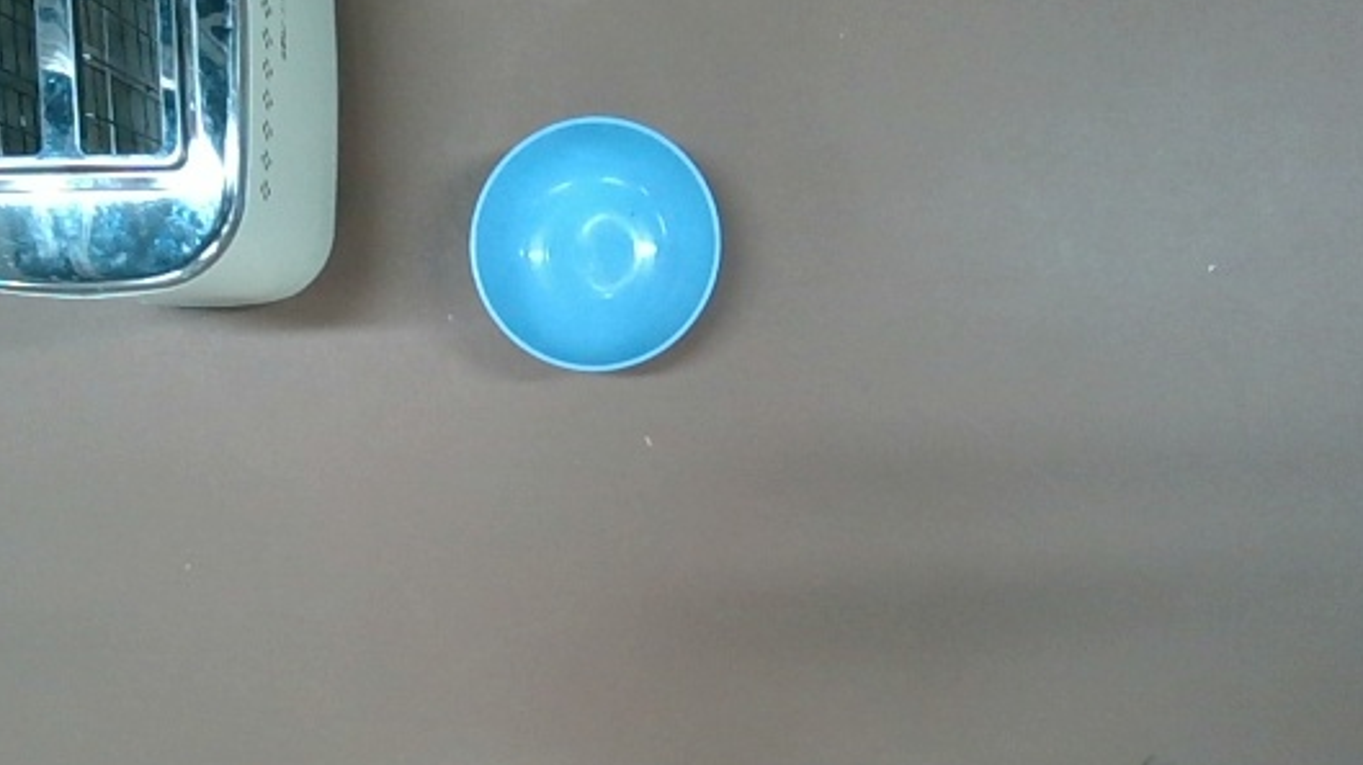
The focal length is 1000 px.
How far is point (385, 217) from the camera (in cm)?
59.7
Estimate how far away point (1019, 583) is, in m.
0.609
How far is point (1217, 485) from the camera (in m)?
0.597
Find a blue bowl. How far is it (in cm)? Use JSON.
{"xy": [593, 225], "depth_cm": 57.9}
